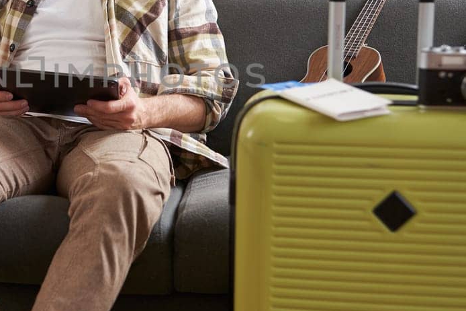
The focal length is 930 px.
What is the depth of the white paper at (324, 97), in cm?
134.2
